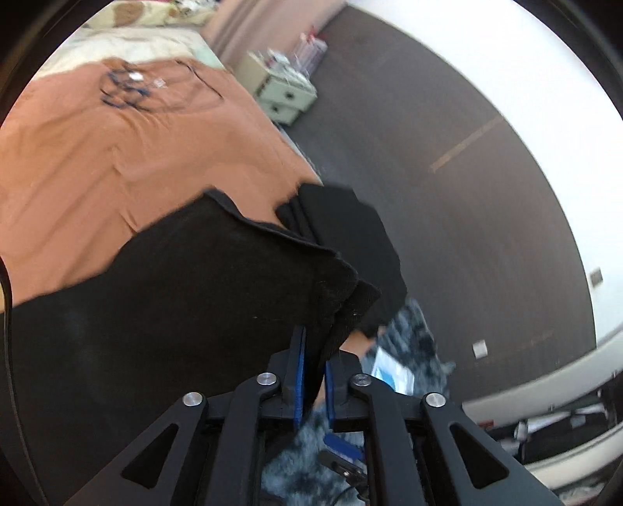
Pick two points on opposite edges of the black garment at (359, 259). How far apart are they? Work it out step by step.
True size ~ 31.1 cm
Edges: (304, 183), (397, 311)
Size in pixels = sqrt((397 - 304)**2 + (311 - 183)**2) = 158 px
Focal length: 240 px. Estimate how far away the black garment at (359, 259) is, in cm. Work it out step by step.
Depth = focal length * true size / size in pixels = 240 * 31.1 / 158 = 47.2 cm
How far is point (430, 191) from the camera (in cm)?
103.3
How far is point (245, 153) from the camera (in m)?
0.455
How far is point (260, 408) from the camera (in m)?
0.064
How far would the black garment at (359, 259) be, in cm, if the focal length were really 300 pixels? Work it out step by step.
Depth = focal length * true size / size in pixels = 300 * 31.1 / 158 = 59.1 cm
